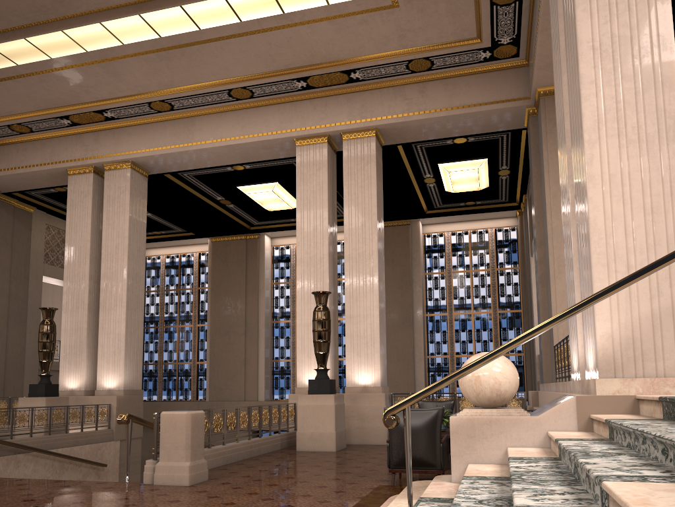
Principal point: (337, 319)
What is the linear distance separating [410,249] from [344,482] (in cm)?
1275

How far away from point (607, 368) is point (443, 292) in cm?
1430

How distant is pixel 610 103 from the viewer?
457cm

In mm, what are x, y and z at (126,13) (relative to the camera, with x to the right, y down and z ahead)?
(-3534, -5139, 9745)

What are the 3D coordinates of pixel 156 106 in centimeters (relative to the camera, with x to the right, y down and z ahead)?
(-396, -467, 1272)

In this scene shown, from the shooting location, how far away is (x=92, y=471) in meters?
11.7

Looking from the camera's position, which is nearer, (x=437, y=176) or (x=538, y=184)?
(x=538, y=184)

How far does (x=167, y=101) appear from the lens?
41.1ft

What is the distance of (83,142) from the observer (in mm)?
13700

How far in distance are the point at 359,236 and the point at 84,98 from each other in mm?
6690

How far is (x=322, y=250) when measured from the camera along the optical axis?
39.3 feet

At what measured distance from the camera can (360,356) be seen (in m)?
11.5

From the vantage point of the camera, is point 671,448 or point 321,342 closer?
point 671,448

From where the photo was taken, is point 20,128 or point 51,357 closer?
point 51,357

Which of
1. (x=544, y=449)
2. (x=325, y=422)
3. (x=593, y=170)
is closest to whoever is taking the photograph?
(x=544, y=449)

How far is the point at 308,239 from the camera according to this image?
1207cm

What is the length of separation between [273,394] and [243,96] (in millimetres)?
10355

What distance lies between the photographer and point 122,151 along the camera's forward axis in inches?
526

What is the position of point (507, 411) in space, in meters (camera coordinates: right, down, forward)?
(1.35, 0.72, 4.60)

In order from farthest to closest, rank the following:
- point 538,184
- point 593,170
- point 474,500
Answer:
point 538,184 > point 593,170 > point 474,500

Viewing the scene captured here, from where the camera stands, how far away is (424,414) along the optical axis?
621cm

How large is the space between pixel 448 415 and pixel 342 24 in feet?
22.6

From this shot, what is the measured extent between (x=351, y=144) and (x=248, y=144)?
2.31 meters
